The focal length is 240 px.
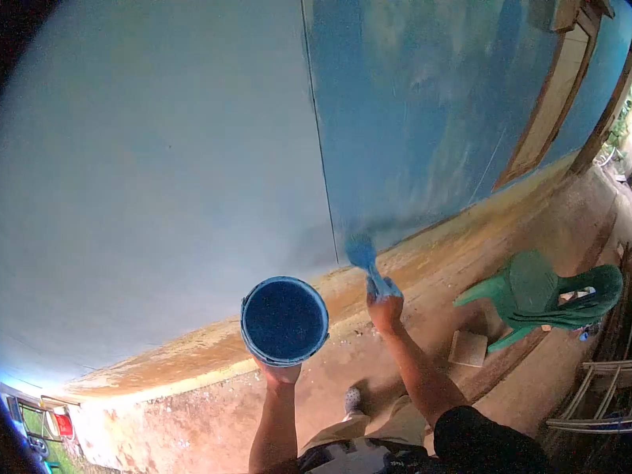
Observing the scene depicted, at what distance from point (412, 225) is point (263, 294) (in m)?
0.510

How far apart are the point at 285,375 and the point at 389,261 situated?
568 mm

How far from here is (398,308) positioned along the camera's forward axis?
0.499 meters

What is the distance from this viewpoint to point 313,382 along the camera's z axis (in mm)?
1222

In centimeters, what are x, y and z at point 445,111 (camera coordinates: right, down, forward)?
(24.2, -24.6, 37.3)

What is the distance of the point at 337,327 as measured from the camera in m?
1.340

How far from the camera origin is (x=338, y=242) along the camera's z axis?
1.969 feet

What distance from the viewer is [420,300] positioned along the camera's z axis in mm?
1405

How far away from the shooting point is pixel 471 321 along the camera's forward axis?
124.9 centimetres

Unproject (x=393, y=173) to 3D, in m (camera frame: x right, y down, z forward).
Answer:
(0.163, -0.137, 0.487)

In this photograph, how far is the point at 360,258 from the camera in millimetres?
567

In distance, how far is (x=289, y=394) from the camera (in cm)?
44.3

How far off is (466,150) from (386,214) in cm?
27.2

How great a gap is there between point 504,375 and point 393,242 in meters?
1.386

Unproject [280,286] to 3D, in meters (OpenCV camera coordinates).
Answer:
(-0.064, 0.088, 0.424)

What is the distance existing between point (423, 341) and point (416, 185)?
115.3cm

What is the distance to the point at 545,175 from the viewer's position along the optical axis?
955mm
